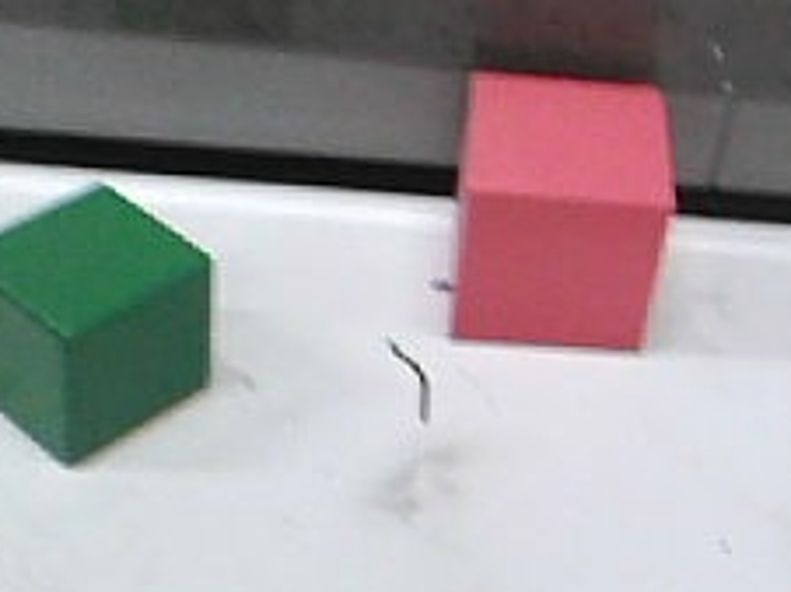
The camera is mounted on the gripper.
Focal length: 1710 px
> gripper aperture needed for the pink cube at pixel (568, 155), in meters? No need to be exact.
roughly 0.06 meters
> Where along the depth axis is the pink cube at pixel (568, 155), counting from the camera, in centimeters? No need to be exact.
roughly 49 centimeters
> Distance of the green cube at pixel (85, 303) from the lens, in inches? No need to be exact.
roughly 17 inches
